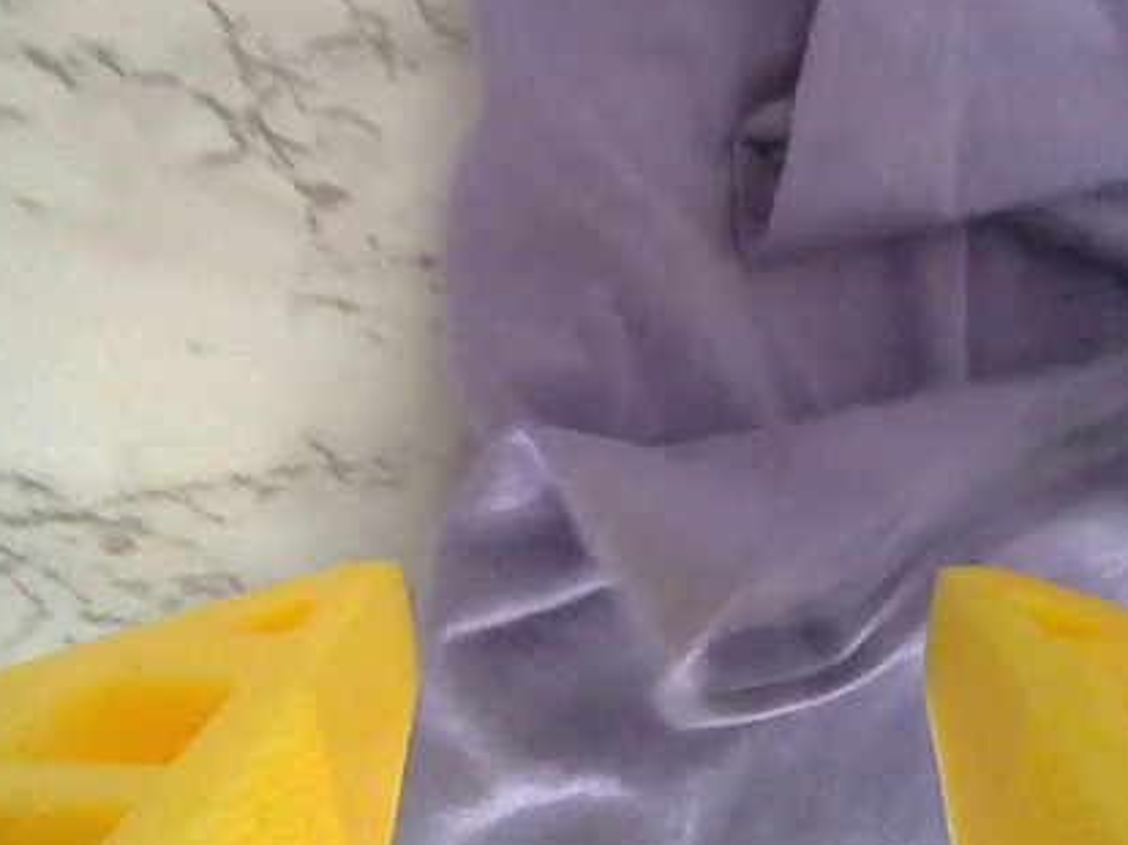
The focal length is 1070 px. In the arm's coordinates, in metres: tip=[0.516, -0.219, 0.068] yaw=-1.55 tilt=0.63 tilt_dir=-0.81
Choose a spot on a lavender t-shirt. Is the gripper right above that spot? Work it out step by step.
Lavender t-shirt: pixel (938, 50)
Where the gripper would land: (514, 495)
Gap right in the picture ≈ 0.061 m
Gap up in the picture ≈ 0.057 m
Picture right, in the arm's axes = (cos(yaw), sin(yaw)) = (cos(-1.55), sin(-1.55)) = (0.021, -1.000)
Picture up, in the arm's axes = (-sin(yaw), cos(yaw)) = (1.000, 0.021)
Move = gap right × picture right + gap up × picture up = 0.061 × (0.021, -1.000) + 0.057 × (1.000, 0.021) = (0.058, -0.060) m
New position = tip + move = (0.516, -0.219) + (0.058, -0.060) = (0.574, -0.279) m
Length of the move = √(0.058² + (-0.060)²) = 0.083 m
Lined up (within 0.02 m)? 0.083 ≥ 0.02, so no
